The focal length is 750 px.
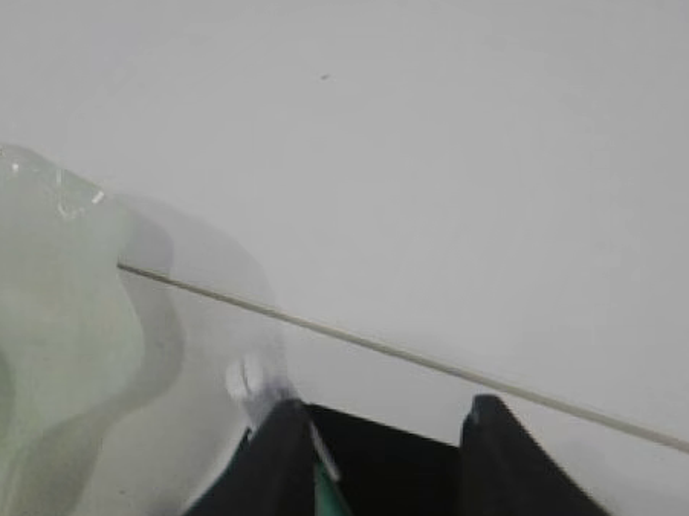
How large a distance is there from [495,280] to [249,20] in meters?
0.264

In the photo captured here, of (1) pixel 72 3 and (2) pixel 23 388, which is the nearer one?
(2) pixel 23 388

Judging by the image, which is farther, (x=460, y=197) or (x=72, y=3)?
(x=72, y=3)

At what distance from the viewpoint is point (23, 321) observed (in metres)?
0.326

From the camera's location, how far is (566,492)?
0.086 meters

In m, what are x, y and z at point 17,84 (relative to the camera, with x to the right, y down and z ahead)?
(-0.193, -0.103, 0.461)

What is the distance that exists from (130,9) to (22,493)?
34.4 centimetres

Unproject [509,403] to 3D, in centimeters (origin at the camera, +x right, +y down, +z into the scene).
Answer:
(6.4, 5.6, 28.6)

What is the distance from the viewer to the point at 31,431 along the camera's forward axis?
11.53 inches

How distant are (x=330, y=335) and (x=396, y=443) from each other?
15.1 cm

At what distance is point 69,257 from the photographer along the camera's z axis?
311mm

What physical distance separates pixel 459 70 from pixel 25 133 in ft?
0.806

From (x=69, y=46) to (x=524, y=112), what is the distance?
0.287 m

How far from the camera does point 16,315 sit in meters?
0.328

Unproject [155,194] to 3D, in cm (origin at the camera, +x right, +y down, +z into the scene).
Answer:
(-9.5, -3.2, 38.5)

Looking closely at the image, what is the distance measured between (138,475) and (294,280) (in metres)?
0.105

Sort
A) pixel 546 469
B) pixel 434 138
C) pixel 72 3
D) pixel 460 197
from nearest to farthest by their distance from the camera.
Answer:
pixel 546 469, pixel 460 197, pixel 434 138, pixel 72 3

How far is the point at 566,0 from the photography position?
1.567 ft

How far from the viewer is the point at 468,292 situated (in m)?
0.324

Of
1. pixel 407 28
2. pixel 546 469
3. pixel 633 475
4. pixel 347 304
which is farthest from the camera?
pixel 407 28

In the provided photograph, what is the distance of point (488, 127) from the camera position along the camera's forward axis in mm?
398

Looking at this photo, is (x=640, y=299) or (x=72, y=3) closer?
(x=640, y=299)

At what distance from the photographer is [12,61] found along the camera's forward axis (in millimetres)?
478
